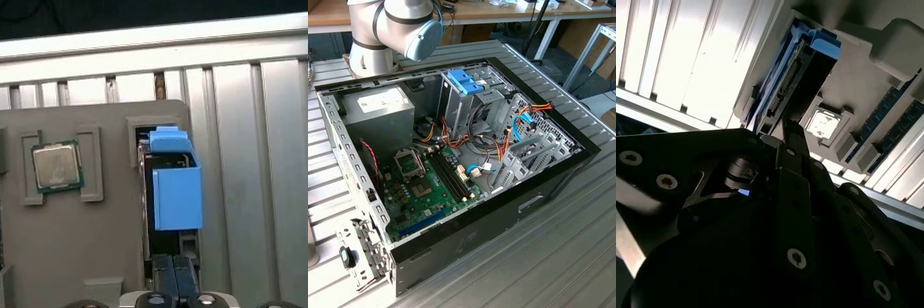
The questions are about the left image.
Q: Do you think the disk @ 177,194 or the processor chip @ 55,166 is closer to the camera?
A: disk
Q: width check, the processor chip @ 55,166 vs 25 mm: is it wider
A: yes
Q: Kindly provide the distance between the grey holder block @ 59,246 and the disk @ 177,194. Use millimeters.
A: 189
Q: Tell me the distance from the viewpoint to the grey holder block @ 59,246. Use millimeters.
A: 321
